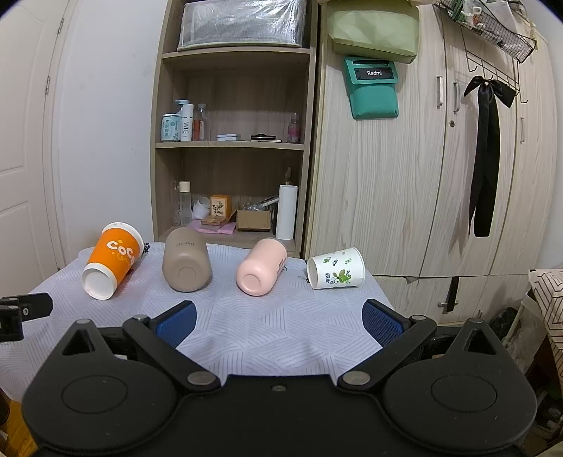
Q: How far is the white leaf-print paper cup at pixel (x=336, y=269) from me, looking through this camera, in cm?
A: The camera is 39.6 centimetres from the white leaf-print paper cup at pixel (x=336, y=269).
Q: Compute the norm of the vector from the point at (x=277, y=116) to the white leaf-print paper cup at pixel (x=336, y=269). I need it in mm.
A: 736 millimetres or so.
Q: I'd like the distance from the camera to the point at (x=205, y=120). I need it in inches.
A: 35.7 inches, roughly.
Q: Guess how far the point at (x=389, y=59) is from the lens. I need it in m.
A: Approximately 0.490 metres.
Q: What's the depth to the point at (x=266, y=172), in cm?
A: Looks like 98.5 centimetres.
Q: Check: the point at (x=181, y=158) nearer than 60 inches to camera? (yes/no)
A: Yes
